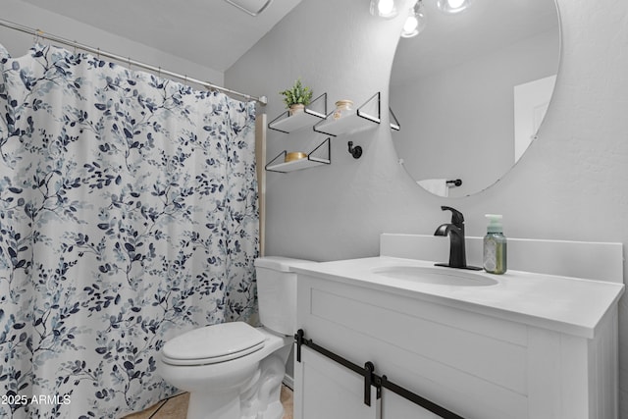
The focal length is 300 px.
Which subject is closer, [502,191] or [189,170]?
[502,191]

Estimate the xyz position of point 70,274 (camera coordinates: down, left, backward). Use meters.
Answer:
(0.31, 1.17, -1.43)

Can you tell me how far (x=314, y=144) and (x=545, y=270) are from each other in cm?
123

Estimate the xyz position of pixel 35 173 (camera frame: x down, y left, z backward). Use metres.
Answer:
(-0.17, 1.30, -1.40)

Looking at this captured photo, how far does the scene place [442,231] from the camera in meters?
0.93

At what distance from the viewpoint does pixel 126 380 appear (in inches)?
62.2

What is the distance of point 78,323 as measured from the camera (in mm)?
1457

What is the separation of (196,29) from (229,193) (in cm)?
122

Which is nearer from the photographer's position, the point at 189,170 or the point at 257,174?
the point at 189,170

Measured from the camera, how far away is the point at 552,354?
47cm

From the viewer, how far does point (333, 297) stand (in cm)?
86

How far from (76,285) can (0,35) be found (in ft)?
5.22

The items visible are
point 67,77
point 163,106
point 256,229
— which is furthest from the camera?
point 256,229

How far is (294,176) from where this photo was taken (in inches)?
74.3

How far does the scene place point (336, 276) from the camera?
0.83 metres

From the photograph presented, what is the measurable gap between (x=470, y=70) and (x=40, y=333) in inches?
82.8

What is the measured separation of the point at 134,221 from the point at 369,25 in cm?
157

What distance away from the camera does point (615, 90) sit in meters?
0.79

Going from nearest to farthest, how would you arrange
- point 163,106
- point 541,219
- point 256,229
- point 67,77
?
point 541,219, point 67,77, point 163,106, point 256,229

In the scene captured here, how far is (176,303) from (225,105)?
126 centimetres

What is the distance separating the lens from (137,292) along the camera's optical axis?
63.7 inches

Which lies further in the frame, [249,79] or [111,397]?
[249,79]

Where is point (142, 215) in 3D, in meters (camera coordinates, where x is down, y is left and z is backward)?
(0.03, 0.94, -1.64)
